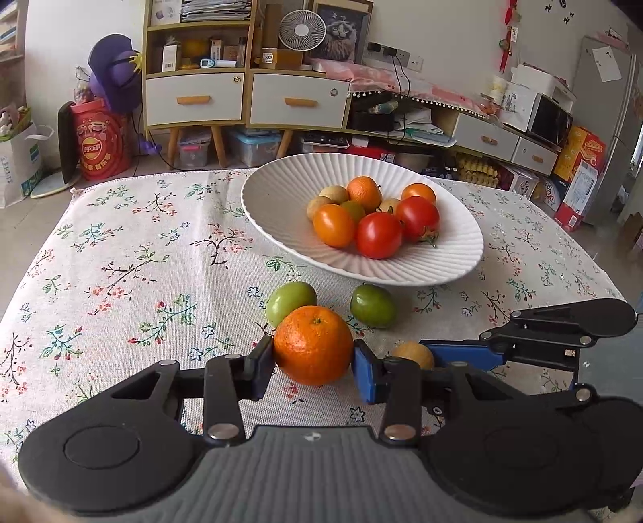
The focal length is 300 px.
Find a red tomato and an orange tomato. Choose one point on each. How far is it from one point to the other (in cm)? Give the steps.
Red tomato: at (378, 238), depth ≈ 20.9 cm
Orange tomato: at (333, 224), depth ≈ 21.6 cm
Difference across the image ≈ 3.3 cm
Depth difference = 21.6 − 20.9 = 0.7 cm
Distance = √(difference across the image² + depth difference²) = √(3.3² + 0.7²) = 3.4 cm
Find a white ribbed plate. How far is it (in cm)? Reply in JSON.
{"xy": [277, 193], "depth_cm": 25.7}
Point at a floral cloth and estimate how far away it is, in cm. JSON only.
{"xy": [150, 269], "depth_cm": 20.4}
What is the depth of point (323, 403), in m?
0.150
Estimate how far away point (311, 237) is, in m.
0.227
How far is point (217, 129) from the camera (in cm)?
96.8
